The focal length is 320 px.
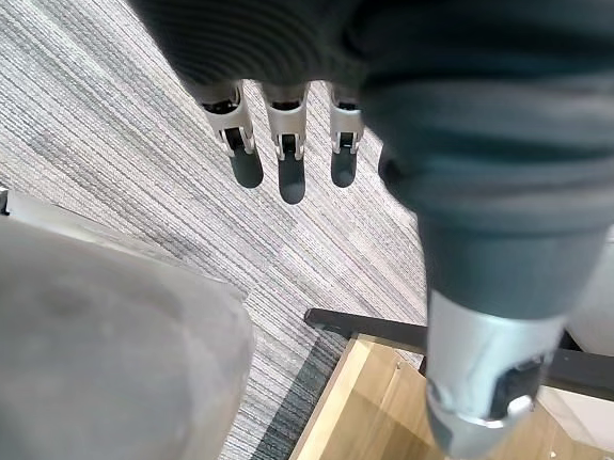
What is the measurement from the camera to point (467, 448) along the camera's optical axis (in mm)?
68

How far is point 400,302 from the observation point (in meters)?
0.616

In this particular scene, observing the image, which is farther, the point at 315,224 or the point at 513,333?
the point at 315,224

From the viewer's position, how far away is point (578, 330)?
66.3 cm

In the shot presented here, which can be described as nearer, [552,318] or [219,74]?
[552,318]

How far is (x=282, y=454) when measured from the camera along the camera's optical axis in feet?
1.463

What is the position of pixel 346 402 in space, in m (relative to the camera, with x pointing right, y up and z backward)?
(0.048, -0.213, -0.387)

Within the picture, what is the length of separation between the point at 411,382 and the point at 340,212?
0.934ft

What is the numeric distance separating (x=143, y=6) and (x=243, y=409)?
456 mm

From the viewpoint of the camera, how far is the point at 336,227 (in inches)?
21.88

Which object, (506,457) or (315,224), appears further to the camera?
(315,224)

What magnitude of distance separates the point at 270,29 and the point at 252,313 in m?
0.417

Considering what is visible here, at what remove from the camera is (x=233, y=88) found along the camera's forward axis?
109mm

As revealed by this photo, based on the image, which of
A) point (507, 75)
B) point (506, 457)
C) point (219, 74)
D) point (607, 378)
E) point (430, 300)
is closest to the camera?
point (507, 75)

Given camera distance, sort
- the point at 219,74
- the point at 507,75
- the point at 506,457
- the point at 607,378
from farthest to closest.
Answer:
the point at 506,457 → the point at 607,378 → the point at 219,74 → the point at 507,75

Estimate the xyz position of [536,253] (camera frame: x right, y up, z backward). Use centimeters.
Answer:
(3.5, -0.4, -5.0)

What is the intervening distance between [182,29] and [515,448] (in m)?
0.339

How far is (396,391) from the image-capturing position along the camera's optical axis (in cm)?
41.8

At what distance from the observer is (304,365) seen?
485 millimetres

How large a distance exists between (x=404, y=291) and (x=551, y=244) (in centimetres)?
60.5

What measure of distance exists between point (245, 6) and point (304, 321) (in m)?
0.471

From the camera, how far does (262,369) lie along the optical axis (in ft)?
1.449

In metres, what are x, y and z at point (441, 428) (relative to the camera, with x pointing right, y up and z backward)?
(0.030, -0.044, -0.069)
